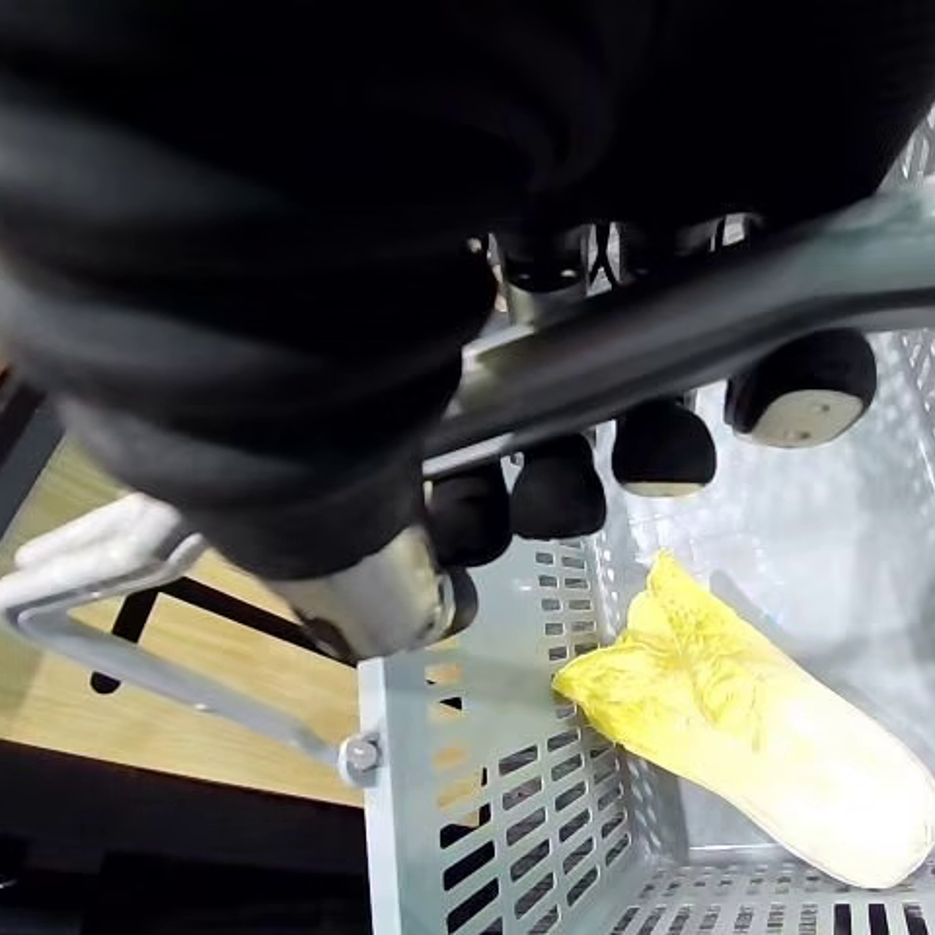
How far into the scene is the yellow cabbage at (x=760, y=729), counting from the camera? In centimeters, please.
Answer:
28.8 cm
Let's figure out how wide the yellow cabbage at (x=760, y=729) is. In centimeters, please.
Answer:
7.2 cm
